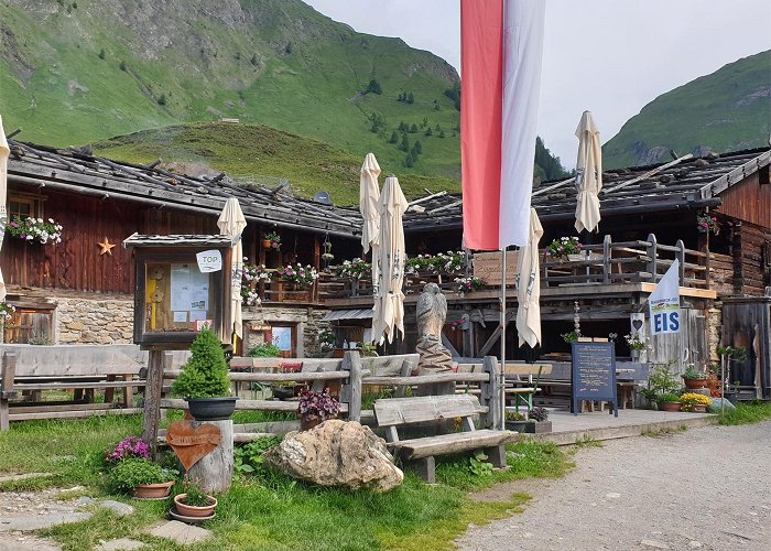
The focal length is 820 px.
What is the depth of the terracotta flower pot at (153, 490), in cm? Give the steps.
Edges: (132, 494), (171, 489)
Actual size ≈ 30.3 cm
Size in the image = √((171 - 132)² + (494 - 489)²) = 39 px
Depth = focal length × actual size / size in the image = 820 × 30.3 / 39 = 637.1 cm
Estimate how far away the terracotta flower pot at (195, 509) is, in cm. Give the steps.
Edges: (172, 500), (217, 504)
Actual size ≈ 32.6 cm
Size in the image = √((217 - 172)² + (504 - 500)²) = 45 px
Depth = focal length × actual size / size in the image = 820 × 32.6 / 45 = 594.0 cm
